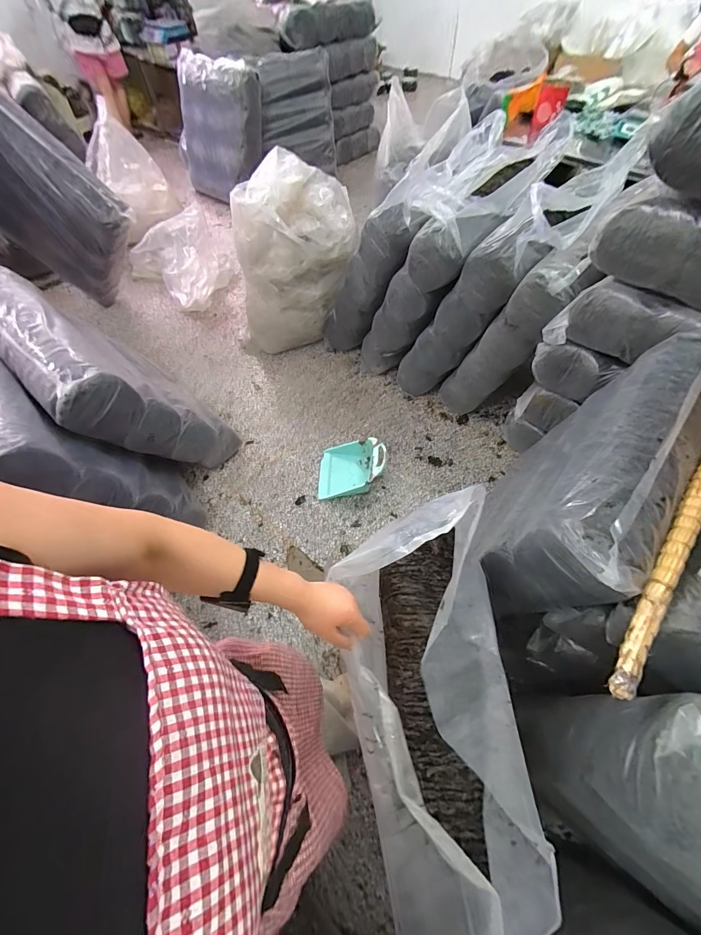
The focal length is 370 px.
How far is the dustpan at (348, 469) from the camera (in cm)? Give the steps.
Edges: (319, 468), (384, 467)
Physical size ≈ 27.7 cm
Apparent size = √((384 - 319)² + (468 - 467)²) = 65 px
Depth = focal length × physical size / apparent size = 370 × 27.7 / 65 = 157.7 cm
